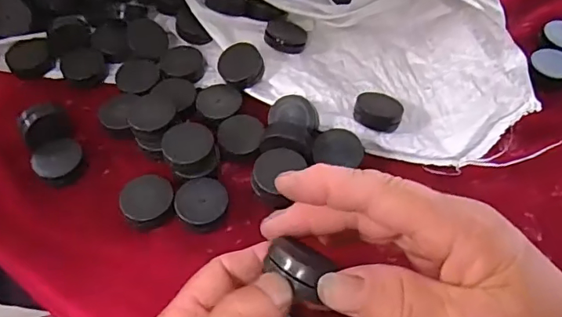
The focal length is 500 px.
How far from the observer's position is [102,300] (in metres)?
0.288

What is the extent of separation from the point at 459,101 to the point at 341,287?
21.4 centimetres

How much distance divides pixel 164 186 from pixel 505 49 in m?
0.232

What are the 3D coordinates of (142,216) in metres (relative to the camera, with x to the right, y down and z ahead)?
(-0.085, 0.035, 0.305)

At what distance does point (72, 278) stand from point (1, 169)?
96 millimetres

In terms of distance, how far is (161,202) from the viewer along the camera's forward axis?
0.310 m

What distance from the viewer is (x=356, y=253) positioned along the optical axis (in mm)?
257

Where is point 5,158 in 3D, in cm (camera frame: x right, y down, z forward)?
(-18.6, 0.0, 33.5)

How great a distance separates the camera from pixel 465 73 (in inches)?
14.19

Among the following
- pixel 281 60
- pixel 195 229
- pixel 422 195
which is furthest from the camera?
pixel 281 60

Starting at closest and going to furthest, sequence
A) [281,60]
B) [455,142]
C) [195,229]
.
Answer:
[195,229] → [455,142] → [281,60]

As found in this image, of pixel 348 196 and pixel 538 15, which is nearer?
pixel 348 196

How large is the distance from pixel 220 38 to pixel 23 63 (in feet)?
0.493

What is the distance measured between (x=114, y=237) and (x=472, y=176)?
0.232 meters

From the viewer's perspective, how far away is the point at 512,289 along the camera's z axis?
0.586 ft

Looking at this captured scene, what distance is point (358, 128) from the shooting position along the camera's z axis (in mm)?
343

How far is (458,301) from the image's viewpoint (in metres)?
0.184

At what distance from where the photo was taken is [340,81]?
1.226 feet

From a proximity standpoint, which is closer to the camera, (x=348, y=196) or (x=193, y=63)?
(x=348, y=196)

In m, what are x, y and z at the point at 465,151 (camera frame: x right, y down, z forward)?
(0.124, -0.005, 0.335)

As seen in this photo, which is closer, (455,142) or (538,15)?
(455,142)

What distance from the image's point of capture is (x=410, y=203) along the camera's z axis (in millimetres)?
193

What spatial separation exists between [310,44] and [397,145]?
116 mm
